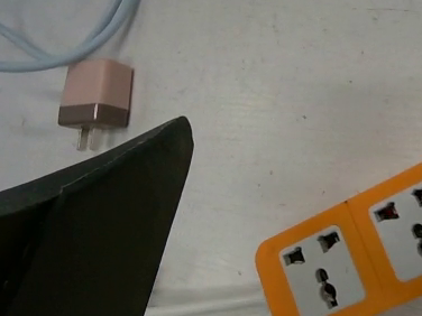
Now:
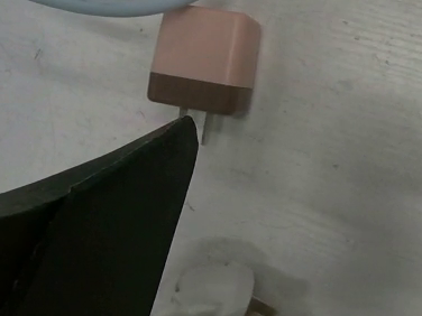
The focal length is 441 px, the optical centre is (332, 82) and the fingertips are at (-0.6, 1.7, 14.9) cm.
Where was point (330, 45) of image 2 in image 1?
[172, 69]
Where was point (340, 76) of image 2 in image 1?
[178, 88]
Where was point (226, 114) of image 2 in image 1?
[115, 130]
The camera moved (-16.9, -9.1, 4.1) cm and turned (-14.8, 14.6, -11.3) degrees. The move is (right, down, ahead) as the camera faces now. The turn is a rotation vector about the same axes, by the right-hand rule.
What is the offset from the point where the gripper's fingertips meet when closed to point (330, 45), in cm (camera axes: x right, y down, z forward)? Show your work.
In image 1: (172, 69)
Lens distortion: small
Corrected for the turn = (172, 69) rotated by (14.8, -14.6, 11.3) degrees = (34, -110)
Parallax in x = 34 - 330 = -296 px
Pixels from centre = 34 - 332 = -298 px
Depth = (focal length · move right - pixels from centre · move ahead) / parallax = (441 · (-16.9) - (-298) · 4.1) / (-296) = (-7452.9 - (-1221.8)) / (-296) = -6231.1 / (-296) = 21.1 cm
Right of the camera = (x - centre x) · depth / focal length = (330 - 332) · 21.1 / 441 = -0.1 cm
Down from the camera = (y - centre y) · depth / focal length = (45 - 82) · 21.1 / 441 = -1.8 cm
Offset = (right, down, depth) - fingertips = (-0.1, -1.8, 21.1) - (-0.6, 1.7, 14.9) = (0.5, -3.5, 6.2) cm
Between the fingers? no
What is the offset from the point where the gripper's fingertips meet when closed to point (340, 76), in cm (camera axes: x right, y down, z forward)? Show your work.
In image 1: (178, 88)
Lens distortion: small
Corrected for the turn = (178, 88) rotated by (14.8, -14.6, 11.3) degrees = (41, -85)
Parallax in x = 41 - 340 = -299 px
Pixels from centre = 41 - 332 = -291 px
Depth = (focal length · move right - pixels from centre · move ahead) / parallax = (441 · (-16.9) - (-291) · 4.1) / (-299) = (-7452.9 - (-1193.1)) / (-299) = -6259.8 / (-299) = 20.9 cm
Right of the camera = (x - centre x) · depth / focal length = (340 - 332) · 20.9 / 441 = 0.4 cm
Down from the camera = (y - centre y) · depth / focal length = (76 - 82) · 20.9 / 441 = -0.3 cm
Offset = (right, down, depth) - fingertips = (0.4, -0.3, 20.9) - (-0.6, 1.7, 14.9) = (1.0, -2.0, 6.0) cm
Between the fingers? no
